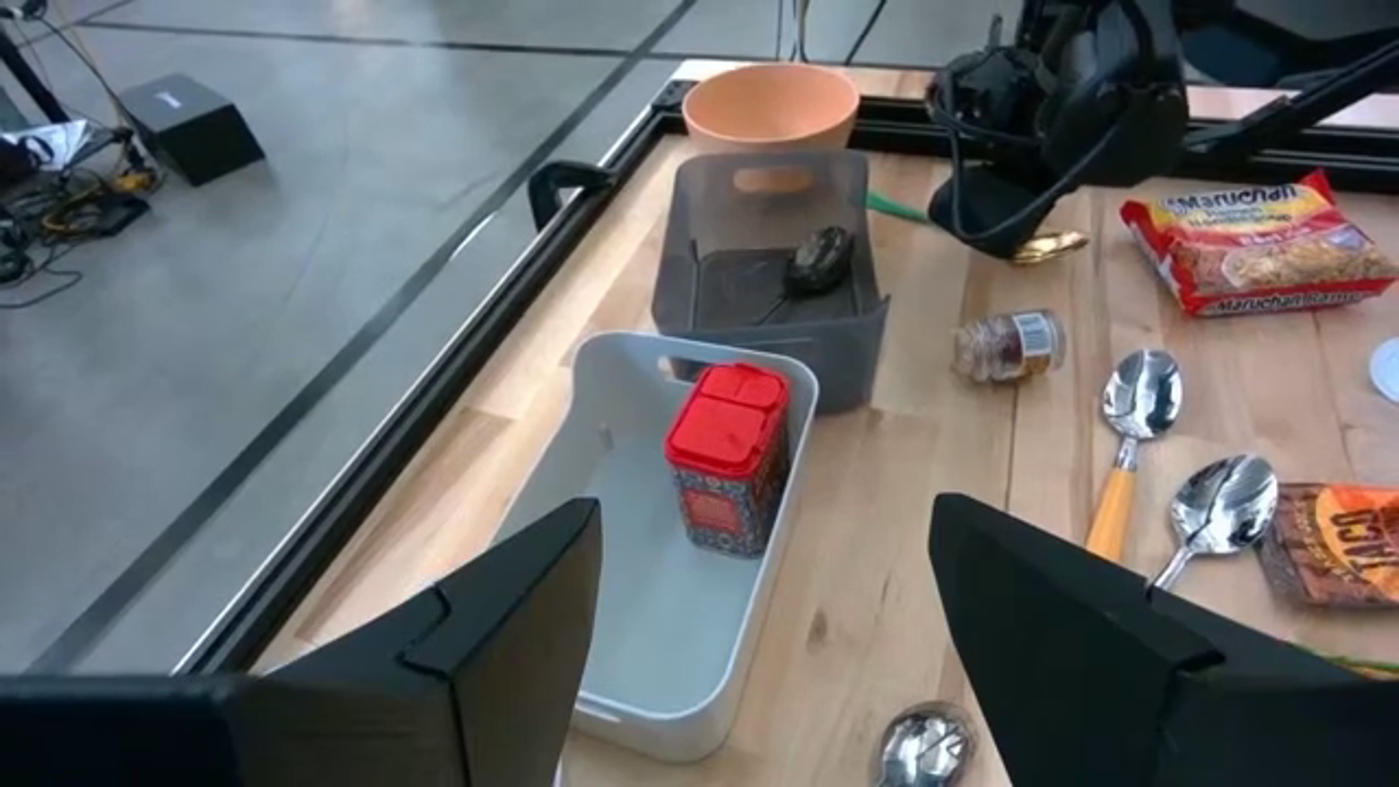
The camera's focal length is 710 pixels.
how far away is the white bin from the camera in this shot
Answer in centimetres. No need to be exact. Answer in JSON.
Answer:
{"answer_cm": 37}
how far away is the red-lidded tin from the camera in this shot
Answer in centimetres. No need to be exact. Answer in JSON.
Answer:
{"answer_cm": 33}
how far away is the orange bowl from the camera in this shot
Answer in centimetres. No need to be exact. Answer in JSON.
Answer:
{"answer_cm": 65}
length the red-lidded tin please
Answer in centimetres. No need to be exact. Answer in JSON.
Answer:
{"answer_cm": 10}
